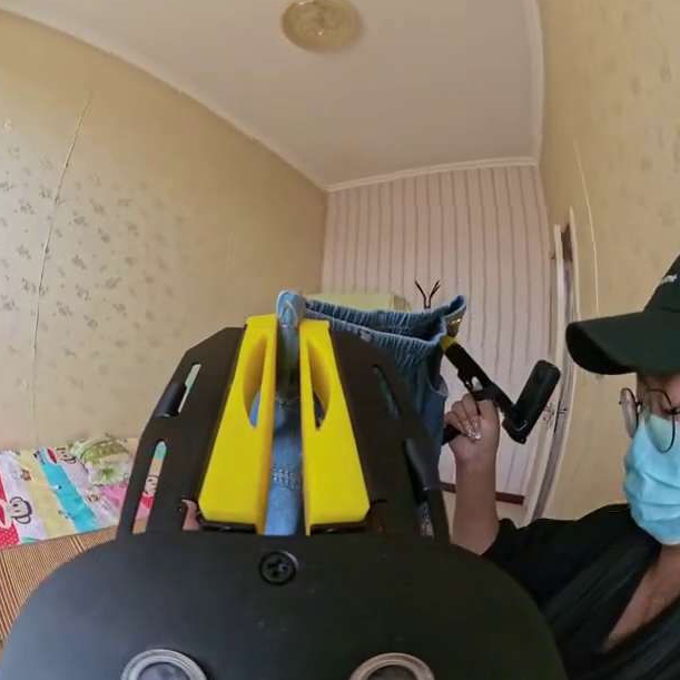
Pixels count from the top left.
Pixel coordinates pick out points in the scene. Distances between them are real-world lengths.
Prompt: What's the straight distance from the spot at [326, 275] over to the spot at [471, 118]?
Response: 2.306 m

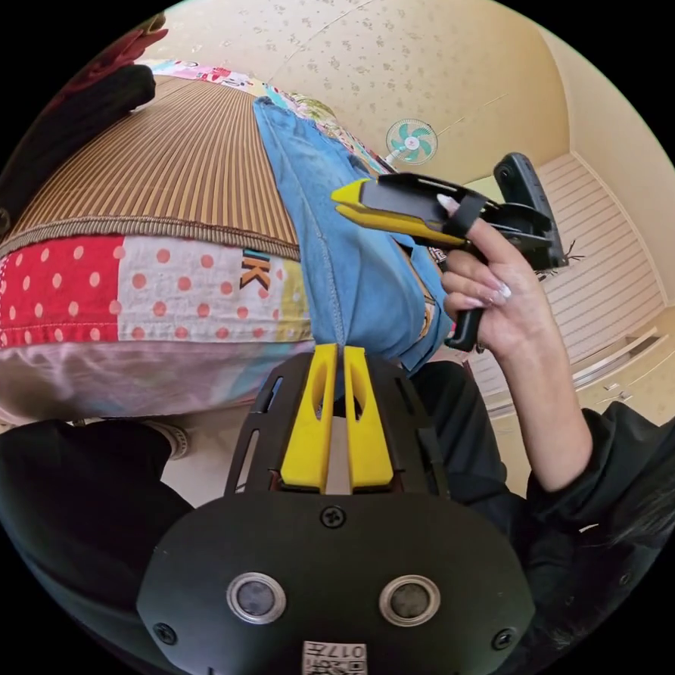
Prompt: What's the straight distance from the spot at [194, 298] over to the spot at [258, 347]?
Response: 0.082 m

